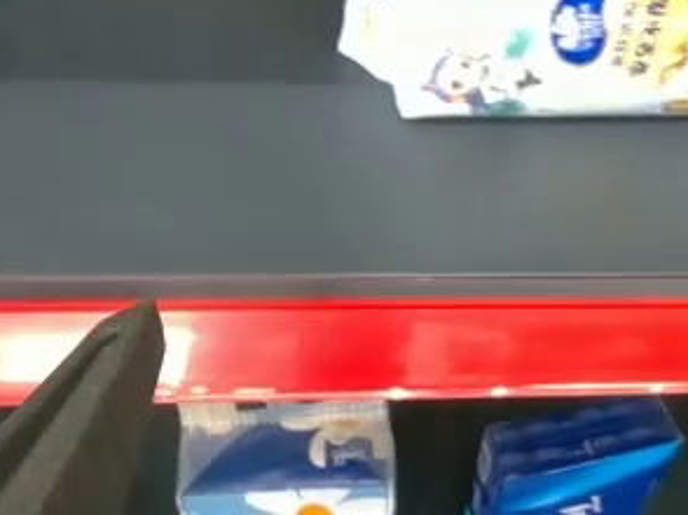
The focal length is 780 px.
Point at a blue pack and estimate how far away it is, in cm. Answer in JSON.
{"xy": [572, 485], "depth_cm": 58.4}
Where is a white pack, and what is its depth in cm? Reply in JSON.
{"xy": [609, 29], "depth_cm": 33.6}
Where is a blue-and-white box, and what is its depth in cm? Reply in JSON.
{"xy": [286, 509], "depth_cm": 50.2}
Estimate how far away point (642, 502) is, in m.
0.64
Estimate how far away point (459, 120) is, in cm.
37.3
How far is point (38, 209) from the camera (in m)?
0.31
